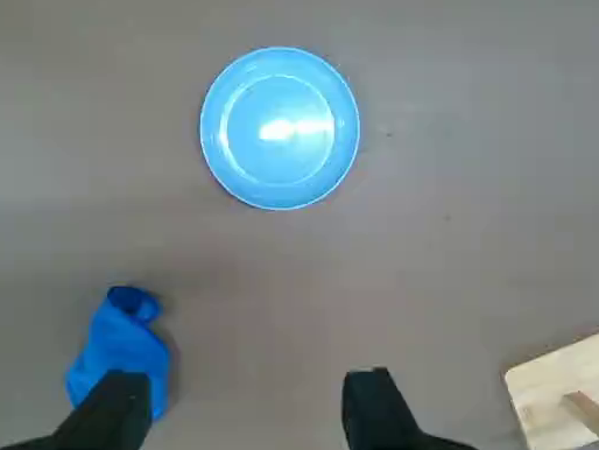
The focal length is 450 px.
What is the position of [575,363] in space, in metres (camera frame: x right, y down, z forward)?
(0.392, 0.197, 0.652)

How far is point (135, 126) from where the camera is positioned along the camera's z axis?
1.873ft

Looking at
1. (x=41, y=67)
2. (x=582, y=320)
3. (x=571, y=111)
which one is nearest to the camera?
(x=41, y=67)

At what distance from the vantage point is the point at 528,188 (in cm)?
61.7

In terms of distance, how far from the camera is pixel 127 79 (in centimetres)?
56.2

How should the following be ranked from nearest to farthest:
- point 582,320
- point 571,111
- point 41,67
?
1. point 41,67
2. point 571,111
3. point 582,320

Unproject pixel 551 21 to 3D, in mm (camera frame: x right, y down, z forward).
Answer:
(317, -257, 586)

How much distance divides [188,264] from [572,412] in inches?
22.55

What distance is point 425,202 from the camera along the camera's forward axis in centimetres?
61.1

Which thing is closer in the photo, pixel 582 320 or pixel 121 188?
pixel 121 188

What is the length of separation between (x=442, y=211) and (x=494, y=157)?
0.319 ft

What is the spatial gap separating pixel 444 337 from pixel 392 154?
0.268 metres

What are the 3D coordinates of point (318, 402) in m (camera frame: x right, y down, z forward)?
(0.027, 0.256, 0.644)

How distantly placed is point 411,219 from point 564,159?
0.217 m

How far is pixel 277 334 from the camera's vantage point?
2.047 ft

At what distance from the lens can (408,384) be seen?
25.54 inches

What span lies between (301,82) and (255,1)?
0.113 meters

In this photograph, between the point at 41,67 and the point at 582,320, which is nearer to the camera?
the point at 41,67

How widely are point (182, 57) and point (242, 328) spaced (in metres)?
0.364

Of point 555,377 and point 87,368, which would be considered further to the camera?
point 555,377

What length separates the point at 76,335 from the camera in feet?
1.988

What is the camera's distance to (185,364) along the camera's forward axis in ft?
2.042

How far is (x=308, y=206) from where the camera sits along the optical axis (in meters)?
0.601
